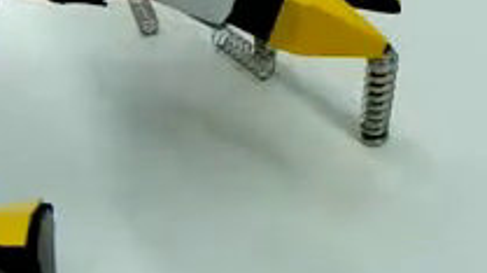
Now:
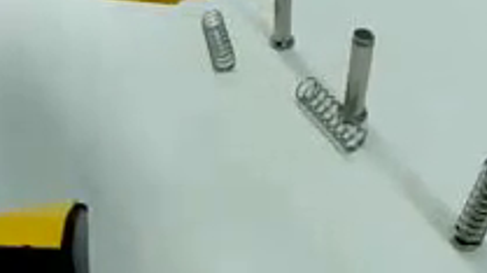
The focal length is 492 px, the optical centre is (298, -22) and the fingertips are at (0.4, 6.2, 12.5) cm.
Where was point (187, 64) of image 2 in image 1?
[122, 37]
